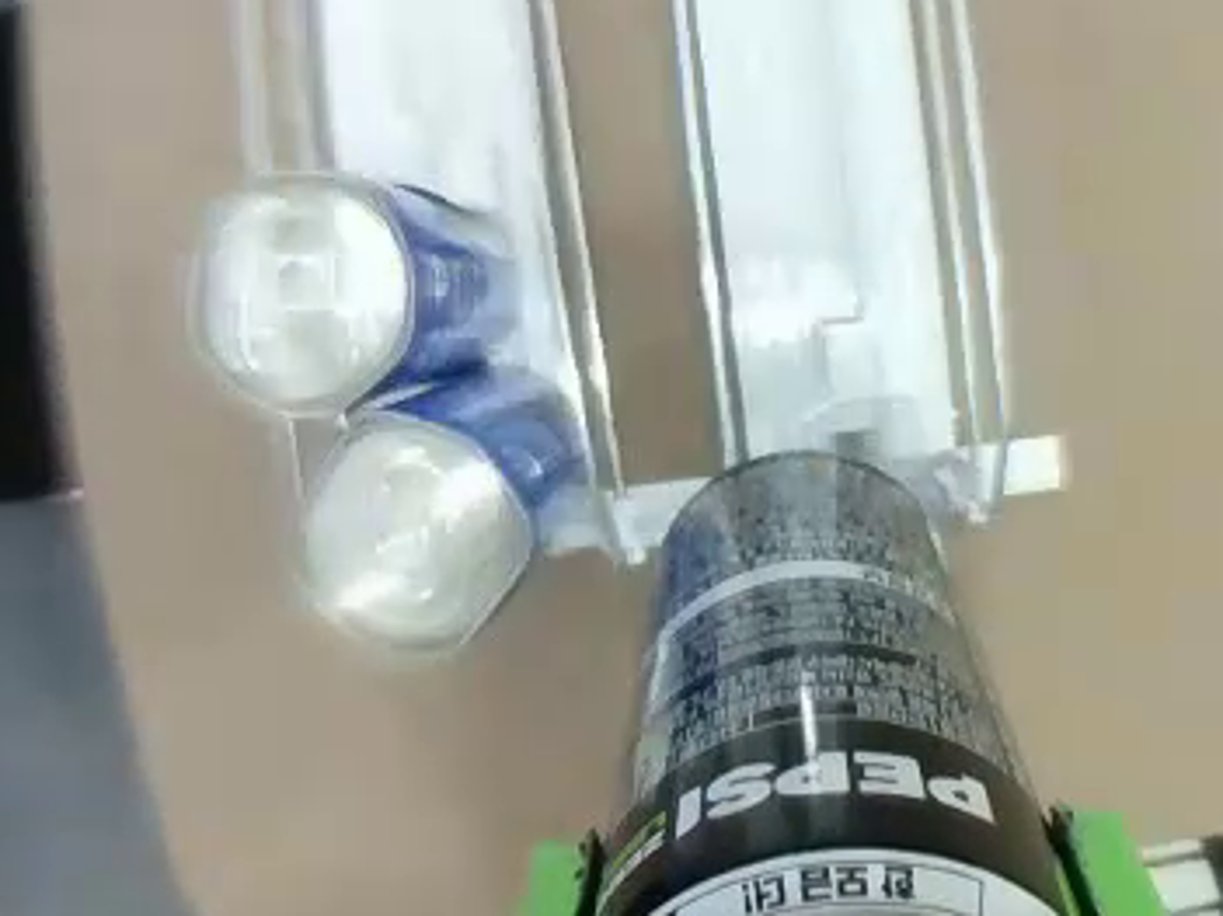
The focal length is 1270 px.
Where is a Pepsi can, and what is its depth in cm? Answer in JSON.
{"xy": [343, 287], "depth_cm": 24.4}
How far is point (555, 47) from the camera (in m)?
0.367
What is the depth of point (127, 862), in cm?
135.3
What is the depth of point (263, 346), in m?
0.243
